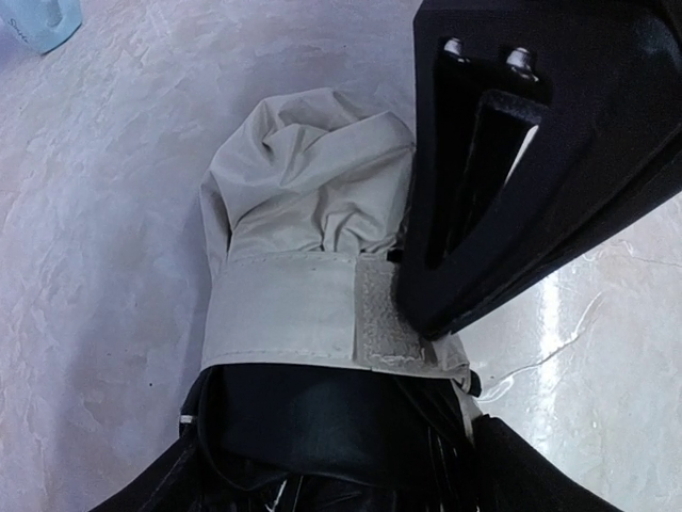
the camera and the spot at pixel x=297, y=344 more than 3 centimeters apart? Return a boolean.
true

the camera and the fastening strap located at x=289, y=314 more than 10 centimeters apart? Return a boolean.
false

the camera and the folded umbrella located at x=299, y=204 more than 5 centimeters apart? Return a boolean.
true

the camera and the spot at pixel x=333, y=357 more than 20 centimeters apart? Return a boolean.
false

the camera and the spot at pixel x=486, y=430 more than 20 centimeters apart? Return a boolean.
false

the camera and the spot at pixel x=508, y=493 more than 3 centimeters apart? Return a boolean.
true

